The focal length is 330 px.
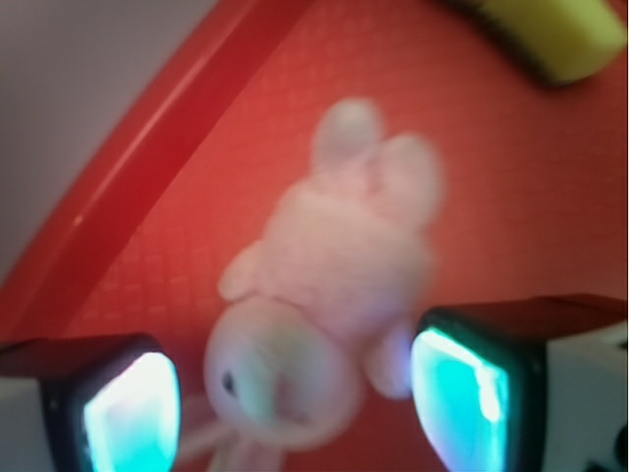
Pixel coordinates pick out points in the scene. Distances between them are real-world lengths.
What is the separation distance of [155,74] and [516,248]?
12.7 cm

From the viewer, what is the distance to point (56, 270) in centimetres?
9.3

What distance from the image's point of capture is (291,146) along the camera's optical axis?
0.335ft

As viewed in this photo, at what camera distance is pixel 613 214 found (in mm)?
91

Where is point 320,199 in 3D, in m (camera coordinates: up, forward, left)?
(0.013, 0.098, -0.007)

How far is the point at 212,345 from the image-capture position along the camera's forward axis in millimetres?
95

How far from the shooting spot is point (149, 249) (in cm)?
10.2

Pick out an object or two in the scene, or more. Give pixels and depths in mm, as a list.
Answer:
- pink bunny (329,296): 94 mm

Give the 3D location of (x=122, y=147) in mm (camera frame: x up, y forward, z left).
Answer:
(28, 95, 53)

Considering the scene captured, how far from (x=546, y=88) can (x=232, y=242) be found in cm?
11.2

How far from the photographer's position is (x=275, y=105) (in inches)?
4.11

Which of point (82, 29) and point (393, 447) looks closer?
point (393, 447)

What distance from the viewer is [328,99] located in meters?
0.10

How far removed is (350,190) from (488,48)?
0.220ft

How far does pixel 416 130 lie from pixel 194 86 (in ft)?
0.23

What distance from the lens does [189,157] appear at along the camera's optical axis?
105 millimetres
